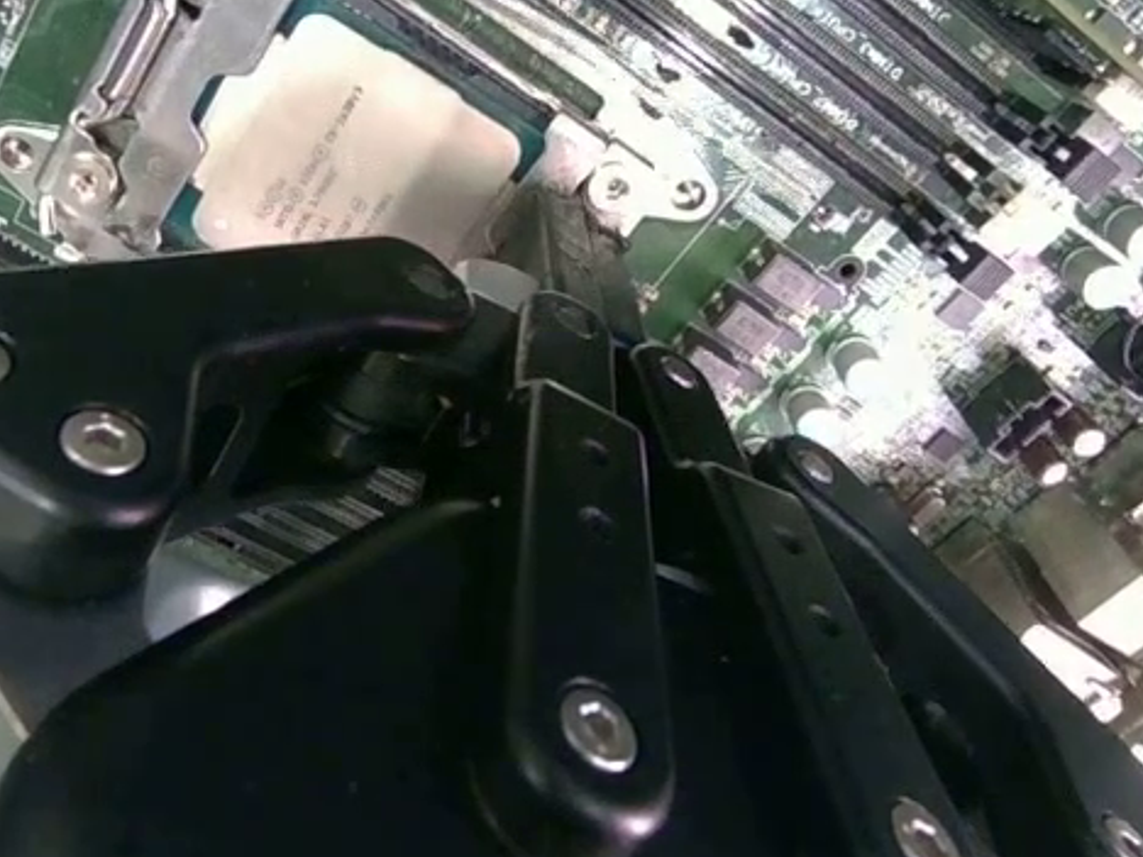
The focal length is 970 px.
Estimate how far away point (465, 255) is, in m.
0.159
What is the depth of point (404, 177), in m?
0.152
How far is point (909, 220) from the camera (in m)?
0.156
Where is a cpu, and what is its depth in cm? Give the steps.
Location: (357, 155)
Edge pixels: (217, 96), (460, 248)
Size in pixels = sqrt((460 - 217)^2 + (248 - 96)^2) = 287 px
Actual size: about 4.4 cm
Depth = focal length * actual size / size in pixels = 970 * 4.4 / 287 = 14.9 cm
